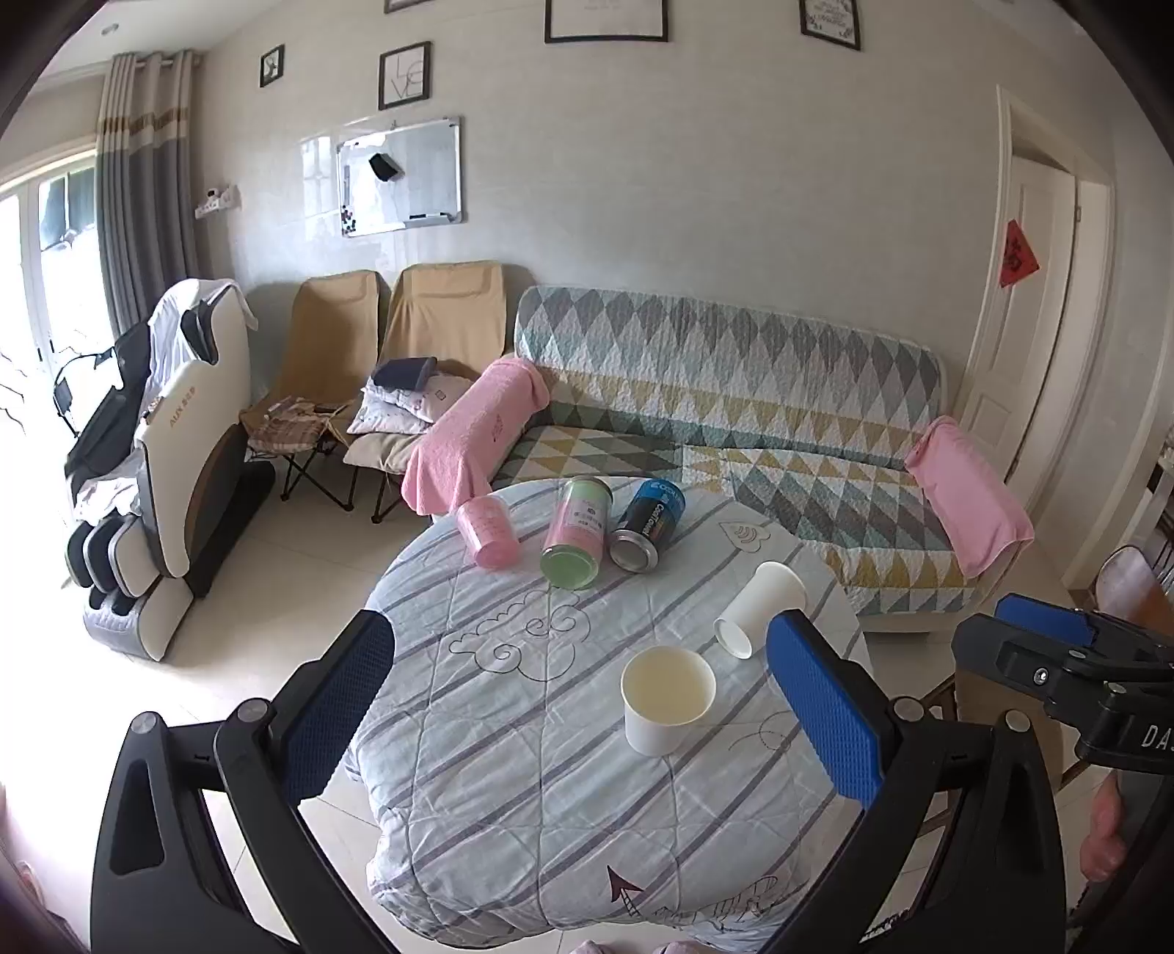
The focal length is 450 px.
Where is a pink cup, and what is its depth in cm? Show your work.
Pixel: (483, 518)
Opposite edges: (476, 498), (500, 569)
Size in the image = sqrt((500 - 476)^2 + (569 - 498)^2) = 75 px
True size: about 8.8 cm
Distance from the camera = focal length * true size / size in the image = 450 * 8.8 / 75 = 52.8 cm
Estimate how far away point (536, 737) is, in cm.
35.6
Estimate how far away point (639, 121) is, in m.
1.176
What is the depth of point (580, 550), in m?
0.478
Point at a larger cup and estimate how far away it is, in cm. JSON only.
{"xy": [666, 684], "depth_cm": 31.5}
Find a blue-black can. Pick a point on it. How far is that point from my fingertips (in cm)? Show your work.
Where the fingertips would meet: at (575, 600), depth: about 13.1 cm
Blue-black can: at (650, 521), depth: about 51.5 cm
Ahead = object depth - fingertip depth = 51.5 - 13.1 = 38.4 cm
Right of the fingertips: about 8.6 cm
Down from the fingertips: about 0.9 cm
Distance = sqrt(ahead^2 + right^2 + down^2) = sqrt(38.4^2 + 8.6^2 + 0.9^2) = 39.4 cm
